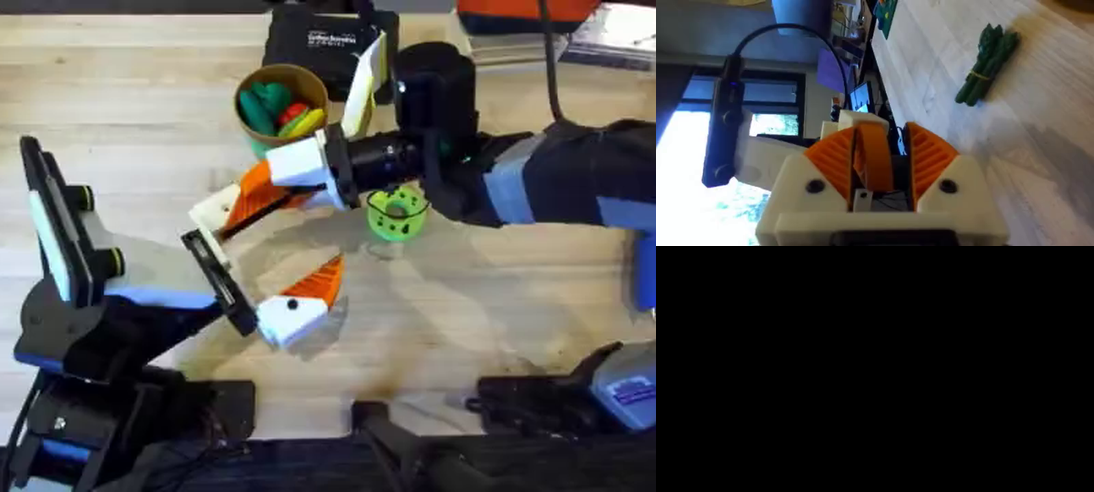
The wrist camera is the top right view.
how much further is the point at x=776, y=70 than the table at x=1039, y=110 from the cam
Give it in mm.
3068
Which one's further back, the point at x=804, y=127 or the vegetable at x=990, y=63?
point at x=804, y=127
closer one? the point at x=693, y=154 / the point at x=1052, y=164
point at x=1052, y=164
